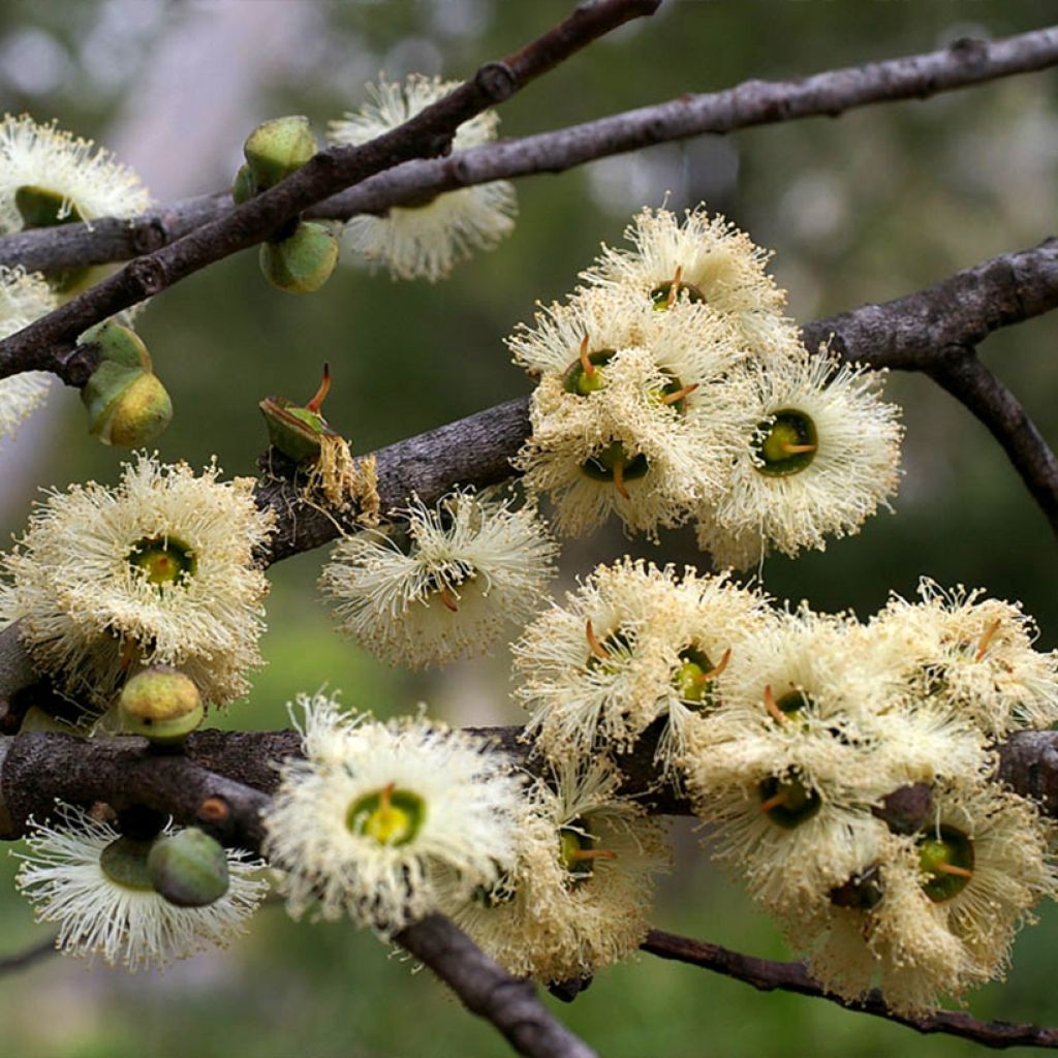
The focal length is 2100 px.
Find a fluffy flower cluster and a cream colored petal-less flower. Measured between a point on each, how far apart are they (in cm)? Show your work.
Fluffy flower cluster: pixel (698, 402), depth ~ 23.5 cm
Cream colored petal-less flower: pixel (125, 902), depth ~ 20.8 cm
Offset across the image ~ 7.8 cm
Depth offset = 23.5 - 20.8 = 2.7 cm
Distance = sqrt(offset across the image**2 + depth offset**2) = sqrt(7.8**2 + 2.7**2) = 8.3 cm
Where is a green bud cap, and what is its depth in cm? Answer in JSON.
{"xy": [126, 405], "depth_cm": 21.9}
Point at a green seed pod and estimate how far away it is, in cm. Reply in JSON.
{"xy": [161, 705], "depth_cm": 19.2}
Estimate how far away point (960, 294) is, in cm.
25.8
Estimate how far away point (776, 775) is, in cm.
19.3
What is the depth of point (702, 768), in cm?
19.4
